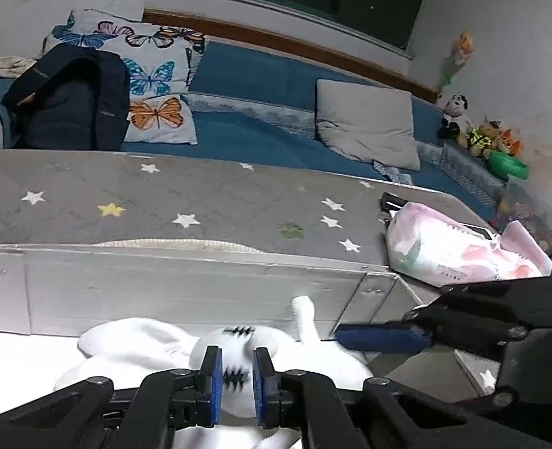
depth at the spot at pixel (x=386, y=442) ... 0.07 m
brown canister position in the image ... not found
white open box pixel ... (x=183, y=283)
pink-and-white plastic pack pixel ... (x=465, y=252)
